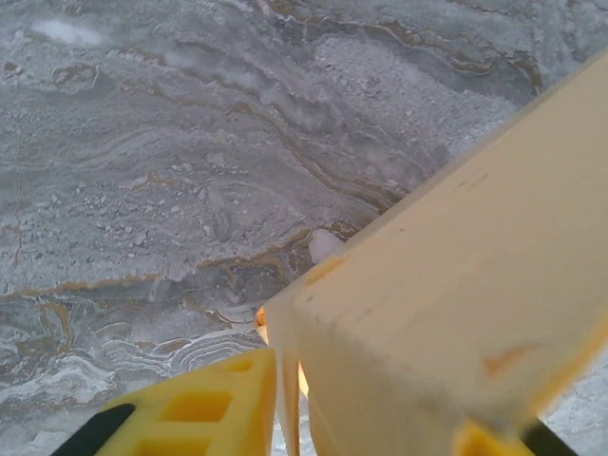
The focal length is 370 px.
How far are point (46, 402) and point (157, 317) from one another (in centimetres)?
5.9

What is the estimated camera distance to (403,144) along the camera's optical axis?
0.231 meters

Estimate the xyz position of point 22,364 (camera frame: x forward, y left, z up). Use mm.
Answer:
(168, 130, -62)

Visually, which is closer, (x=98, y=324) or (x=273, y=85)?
(x=98, y=324)

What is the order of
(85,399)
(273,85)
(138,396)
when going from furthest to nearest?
(273,85) → (85,399) → (138,396)

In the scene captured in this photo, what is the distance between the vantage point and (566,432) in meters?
0.221

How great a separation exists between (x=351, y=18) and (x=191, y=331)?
0.698 ft

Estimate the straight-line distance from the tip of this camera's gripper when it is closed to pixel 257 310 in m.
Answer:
0.106

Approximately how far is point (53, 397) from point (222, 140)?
149 mm

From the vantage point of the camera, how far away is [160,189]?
0.195 meters

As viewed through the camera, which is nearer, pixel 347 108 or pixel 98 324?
pixel 98 324

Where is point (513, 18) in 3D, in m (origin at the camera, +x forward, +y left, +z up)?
(0.269, -0.150, 0.154)

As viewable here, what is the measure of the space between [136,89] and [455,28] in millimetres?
213

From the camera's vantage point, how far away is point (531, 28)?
27.2 centimetres

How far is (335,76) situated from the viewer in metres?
0.229

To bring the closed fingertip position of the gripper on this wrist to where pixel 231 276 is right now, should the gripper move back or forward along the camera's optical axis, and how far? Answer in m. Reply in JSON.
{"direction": "forward", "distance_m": 0.102}

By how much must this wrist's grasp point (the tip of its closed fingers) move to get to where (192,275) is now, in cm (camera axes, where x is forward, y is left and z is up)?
(9.8, 6.1, 1.1)

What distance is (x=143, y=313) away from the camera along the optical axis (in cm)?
18.3

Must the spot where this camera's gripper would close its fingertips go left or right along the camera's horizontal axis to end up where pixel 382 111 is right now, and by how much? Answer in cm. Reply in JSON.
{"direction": "right", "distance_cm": 4.5}

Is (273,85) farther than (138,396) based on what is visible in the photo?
Yes

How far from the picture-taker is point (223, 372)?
0.249 ft

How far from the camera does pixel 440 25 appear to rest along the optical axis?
25.4cm

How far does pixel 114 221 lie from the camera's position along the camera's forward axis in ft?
0.613

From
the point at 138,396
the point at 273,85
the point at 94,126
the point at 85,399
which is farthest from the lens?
the point at 273,85

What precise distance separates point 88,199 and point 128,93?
6.2 cm

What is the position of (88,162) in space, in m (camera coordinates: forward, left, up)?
(0.189, 0.112, 0.034)

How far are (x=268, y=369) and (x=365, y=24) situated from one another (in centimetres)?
23.4
